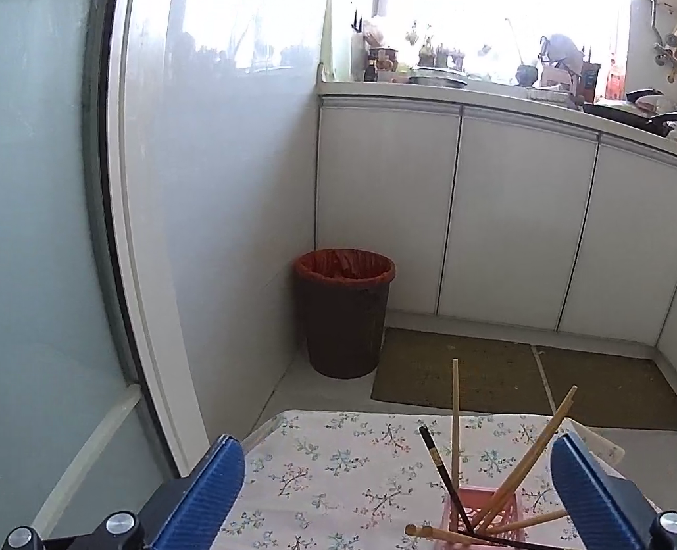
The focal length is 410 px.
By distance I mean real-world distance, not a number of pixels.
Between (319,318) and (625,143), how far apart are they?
1007mm

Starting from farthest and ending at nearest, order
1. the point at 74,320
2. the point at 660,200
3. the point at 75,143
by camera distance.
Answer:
the point at 660,200 → the point at 74,320 → the point at 75,143

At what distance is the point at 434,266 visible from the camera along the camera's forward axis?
1210mm

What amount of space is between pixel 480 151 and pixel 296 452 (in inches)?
36.00

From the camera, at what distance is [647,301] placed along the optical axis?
1049mm

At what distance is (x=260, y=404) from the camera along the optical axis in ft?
3.13

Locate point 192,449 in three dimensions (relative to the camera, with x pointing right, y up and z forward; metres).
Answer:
(-0.182, -0.199, 0.433)

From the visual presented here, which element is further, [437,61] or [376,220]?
[437,61]

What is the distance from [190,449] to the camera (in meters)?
0.43

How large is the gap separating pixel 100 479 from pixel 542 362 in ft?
4.05

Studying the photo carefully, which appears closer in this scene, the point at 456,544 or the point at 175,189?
the point at 456,544

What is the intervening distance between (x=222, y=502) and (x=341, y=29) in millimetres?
1341

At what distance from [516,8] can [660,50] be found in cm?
65.9

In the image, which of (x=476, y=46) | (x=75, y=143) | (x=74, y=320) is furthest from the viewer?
(x=476, y=46)

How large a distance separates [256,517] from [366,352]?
28.07 inches

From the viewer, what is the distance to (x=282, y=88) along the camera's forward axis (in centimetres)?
86.2

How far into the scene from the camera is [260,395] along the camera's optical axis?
0.95 meters

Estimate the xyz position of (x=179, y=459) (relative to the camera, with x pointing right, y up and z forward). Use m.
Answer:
(-0.187, -0.198, 0.399)

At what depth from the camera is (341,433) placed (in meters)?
0.54

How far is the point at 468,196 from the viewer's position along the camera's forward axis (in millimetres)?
1104

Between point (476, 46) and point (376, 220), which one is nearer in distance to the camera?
point (376, 220)

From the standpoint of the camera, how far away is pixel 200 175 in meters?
0.62

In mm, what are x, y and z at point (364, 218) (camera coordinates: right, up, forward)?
(74, 169, 1210)
